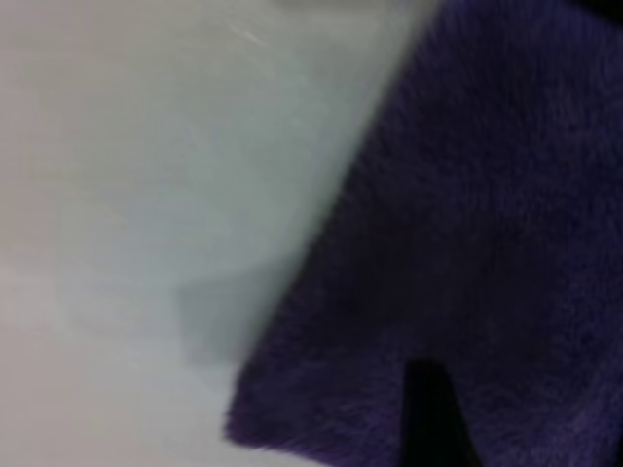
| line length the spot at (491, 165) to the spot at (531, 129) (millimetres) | 11 |
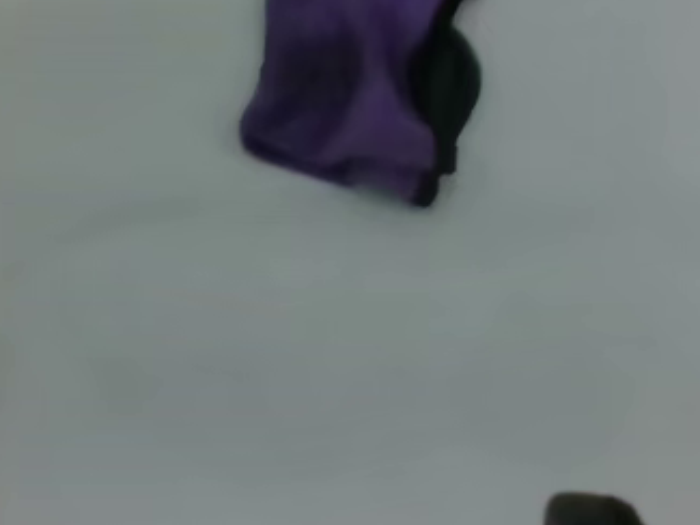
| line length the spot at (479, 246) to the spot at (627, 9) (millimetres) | 148 |
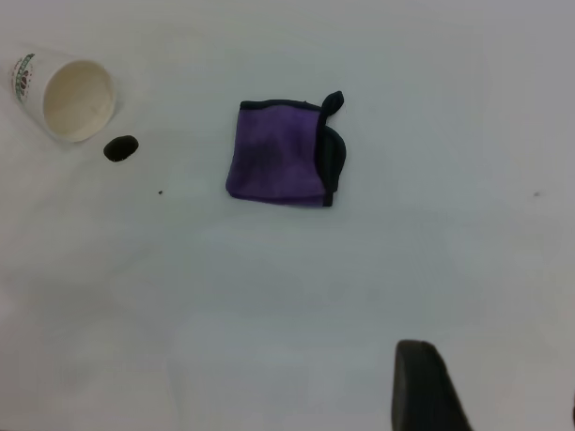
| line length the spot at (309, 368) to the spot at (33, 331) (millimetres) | 244 |
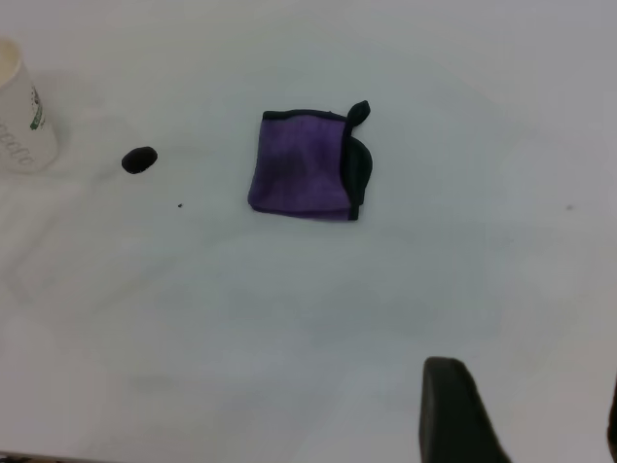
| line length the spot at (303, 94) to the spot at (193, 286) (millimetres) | 254 |
